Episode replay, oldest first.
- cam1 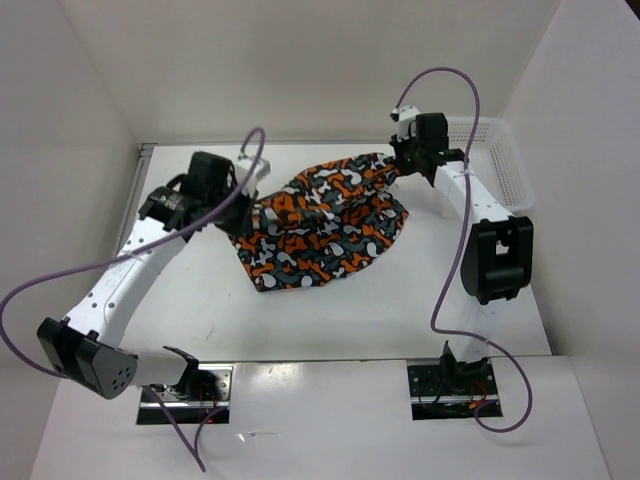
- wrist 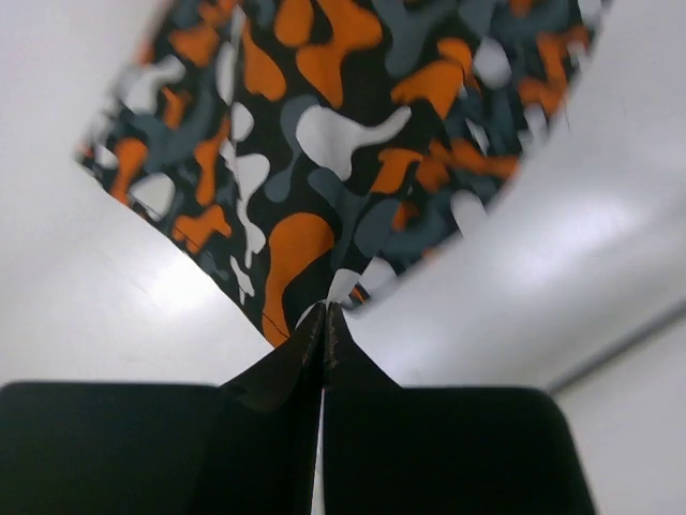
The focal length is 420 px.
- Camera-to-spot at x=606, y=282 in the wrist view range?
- It's roughly 391 millimetres from the lens.
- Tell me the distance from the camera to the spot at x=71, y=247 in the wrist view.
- Somewhere near 366 millimetres.
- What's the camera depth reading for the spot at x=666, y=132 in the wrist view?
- It's 372 millimetres away.
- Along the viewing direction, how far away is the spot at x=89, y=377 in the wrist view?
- Around 383 millimetres.
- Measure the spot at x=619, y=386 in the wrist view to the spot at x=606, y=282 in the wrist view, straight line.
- Best guess: 98 millimetres.
